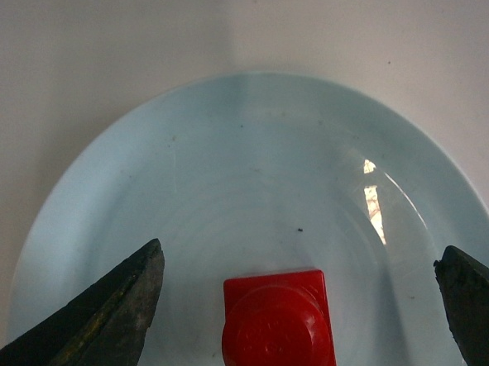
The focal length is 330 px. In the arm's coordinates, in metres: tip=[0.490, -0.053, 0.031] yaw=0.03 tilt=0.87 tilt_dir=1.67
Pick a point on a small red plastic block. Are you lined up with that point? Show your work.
Small red plastic block: at (279, 320)
Going straight down, the gripper lands at: (300, 261)
Gap right in the picture ≈ -0.006 m
Gap up in the picture ≈ -0.018 m
Picture right, in the arm's axes = (cos(yaw), sin(yaw)) = (cos(0.03), sin(0.03)) = (1.000, 0.030)
Picture up, in the arm's axes = (-sin(yaw), cos(yaw)) = (-0.030, 1.000)
Move = gap right × picture right + gap up × picture up = -0.006 × (1.000, 0.030) + (-0.018) × (-0.030, 1.000) = (-0.005, -0.018) m
New position = tip + move = (0.490, -0.053) + (-0.005, -0.018) = (0.485, -0.071) m
Length of the move = √((-0.005)² + (-0.018)²) = 0.019 m
Lined up (within 0.02 m)? 0.019 < 0.02, so yes
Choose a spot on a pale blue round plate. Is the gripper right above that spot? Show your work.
Pale blue round plate: at (249, 162)
Going straight down, the gripper lands at: (300, 261)
Gap right in the picture ≈ -0.023 m
Gap up in the picture ≈ 0.043 m
Picture right, in the arm's axes = (cos(yaw), sin(yaw)) = (cos(0.03), sin(0.03)) = (1.000, 0.030)
Picture up, in the arm's axes = (-sin(yaw), cos(yaw)) = (-0.030, 1.000)
Move = gap right × picture right + gap up × picture up = -0.023 × (1.000, 0.030) + 0.043 × (-0.030, 1.000) = (-0.024, 0.042) m
New position = tip + move = (0.490, -0.053) + (-0.024, 0.042) = (0.466, -0.011) m
Length of the move = √((-0.024)² + 0.042²) = 0.048 m
Lined up (within 0.02 m)? 0.048 ≥ 0.02, so no
